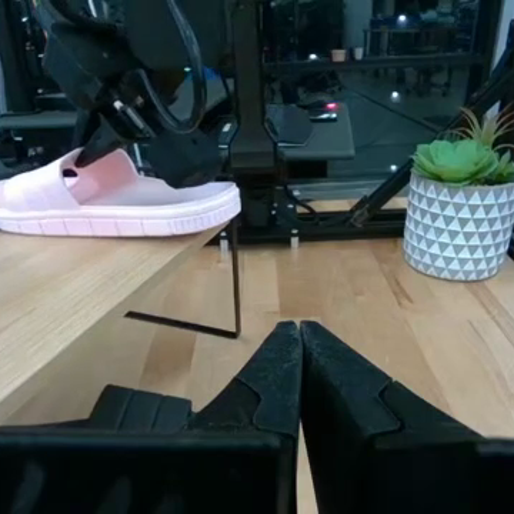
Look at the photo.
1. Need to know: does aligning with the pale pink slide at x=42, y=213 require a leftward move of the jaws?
yes
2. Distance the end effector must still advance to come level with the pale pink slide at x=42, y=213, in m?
Estimated 0.290 meters.
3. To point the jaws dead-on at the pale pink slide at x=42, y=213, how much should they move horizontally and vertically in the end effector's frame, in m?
The gripper should go 0.196 meters to the left and 0.040 meters down.
